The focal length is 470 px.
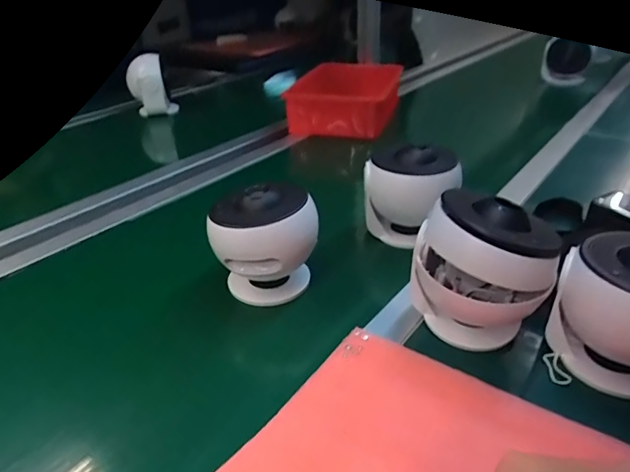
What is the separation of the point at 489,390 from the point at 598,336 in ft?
0.326

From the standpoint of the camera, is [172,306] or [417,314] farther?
[172,306]

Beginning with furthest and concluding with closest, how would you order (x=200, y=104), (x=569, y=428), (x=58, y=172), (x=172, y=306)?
(x=200, y=104), (x=58, y=172), (x=172, y=306), (x=569, y=428)

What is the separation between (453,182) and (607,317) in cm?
26.6

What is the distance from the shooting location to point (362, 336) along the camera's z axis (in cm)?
43.9

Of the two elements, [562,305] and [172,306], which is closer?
[562,305]

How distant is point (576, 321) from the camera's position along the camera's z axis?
15.56 inches

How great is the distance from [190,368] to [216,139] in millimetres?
954

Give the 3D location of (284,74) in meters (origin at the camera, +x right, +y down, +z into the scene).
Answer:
(-0.170, -0.910, 2.658)

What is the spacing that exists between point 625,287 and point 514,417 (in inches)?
4.98

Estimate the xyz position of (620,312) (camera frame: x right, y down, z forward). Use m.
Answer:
(0.230, 0.058, 0.355)

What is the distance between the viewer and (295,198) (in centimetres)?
50.5

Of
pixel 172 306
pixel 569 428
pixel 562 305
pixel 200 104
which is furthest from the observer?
pixel 200 104

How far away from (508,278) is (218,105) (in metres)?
1.209

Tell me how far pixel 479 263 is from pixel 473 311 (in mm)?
53

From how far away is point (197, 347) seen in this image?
0.595 m

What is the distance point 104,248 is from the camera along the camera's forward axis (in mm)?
601

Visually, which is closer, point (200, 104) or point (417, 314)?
point (417, 314)

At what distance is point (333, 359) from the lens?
0.422 metres

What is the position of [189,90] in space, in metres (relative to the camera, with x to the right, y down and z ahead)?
(-0.372, -0.430, 1.395)

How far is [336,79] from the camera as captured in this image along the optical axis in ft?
3.738

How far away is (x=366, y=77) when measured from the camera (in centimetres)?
109.5

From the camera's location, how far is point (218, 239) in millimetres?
472
